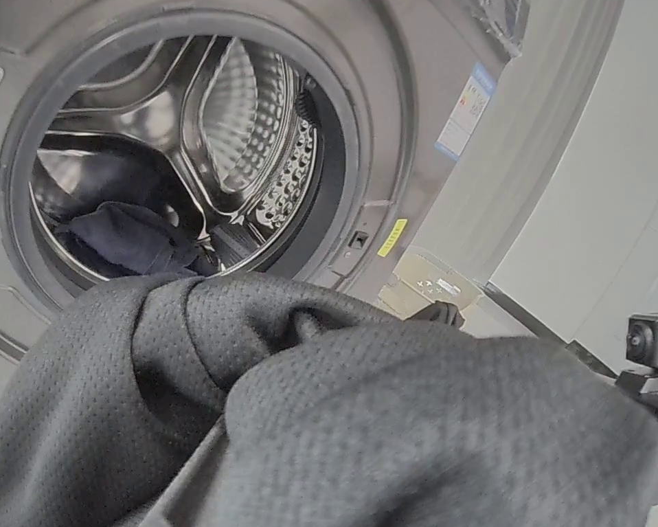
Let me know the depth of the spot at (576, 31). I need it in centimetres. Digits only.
144.5
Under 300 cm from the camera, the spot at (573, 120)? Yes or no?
yes
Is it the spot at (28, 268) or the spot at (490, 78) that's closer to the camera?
spot at (28, 268)
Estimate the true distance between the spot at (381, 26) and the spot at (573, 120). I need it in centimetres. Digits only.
237.4
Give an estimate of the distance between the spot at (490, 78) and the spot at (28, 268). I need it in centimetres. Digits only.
50.9
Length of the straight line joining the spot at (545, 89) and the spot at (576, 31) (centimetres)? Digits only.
39.7
